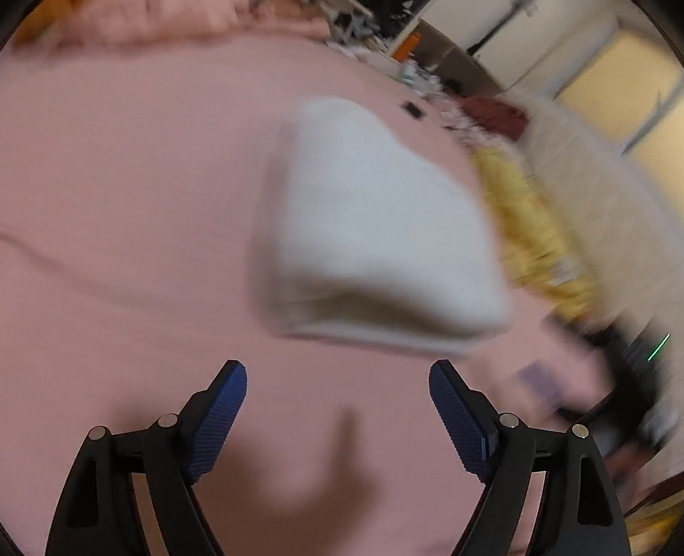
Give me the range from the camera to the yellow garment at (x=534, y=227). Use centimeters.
48.4

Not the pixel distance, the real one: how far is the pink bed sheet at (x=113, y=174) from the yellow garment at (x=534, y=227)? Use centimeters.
68.4

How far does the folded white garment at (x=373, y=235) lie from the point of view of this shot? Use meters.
0.146

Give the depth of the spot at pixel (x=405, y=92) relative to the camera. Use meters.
0.971

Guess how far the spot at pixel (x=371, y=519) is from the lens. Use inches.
4.9

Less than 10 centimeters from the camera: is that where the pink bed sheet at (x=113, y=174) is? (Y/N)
N

